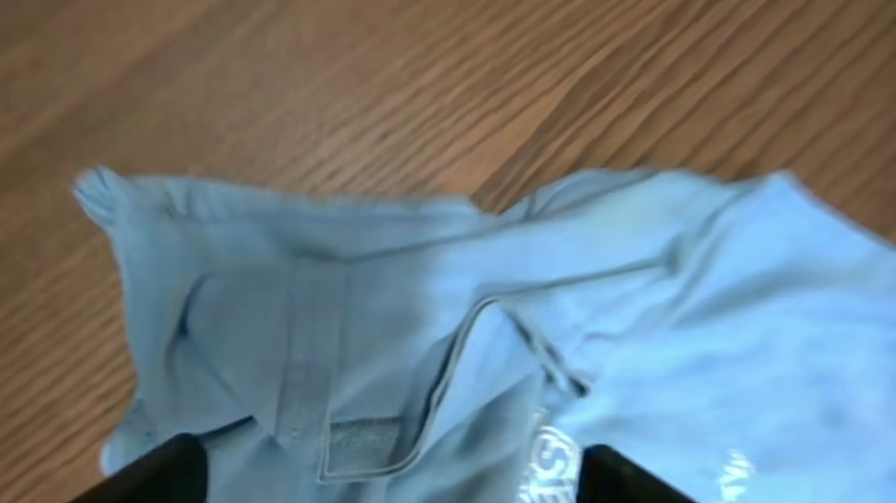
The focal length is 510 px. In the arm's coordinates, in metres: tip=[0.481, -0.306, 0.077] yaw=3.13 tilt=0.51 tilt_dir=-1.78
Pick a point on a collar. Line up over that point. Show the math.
Collar: at (364, 376)
Where the gripper would land: (369, 397)
Gap right in the picture ≈ -0.002 m
Gap up in the picture ≈ 0.007 m
Picture right, in the arm's axes = (cos(yaw), sin(yaw)) = (cos(3.13), sin(3.13)) = (-1.000, 0.012)
Picture up, in the arm's axes = (-sin(yaw), cos(yaw)) = (-0.012, -1.000)
Move = gap right · picture right + gap up · picture up = -0.002 · (-1.000, 0.012) + 0.007 · (-0.012, -1.000) = (0.002, -0.007) m
Target = tip + move = (0.481, -0.306) + (0.002, -0.007) = (0.483, -0.313) m
Distance to move = √(0.002² + (-0.007)²) = 0.007 m
Lined up already (within 0.02 m)? 0.007 < 0.02, so yes
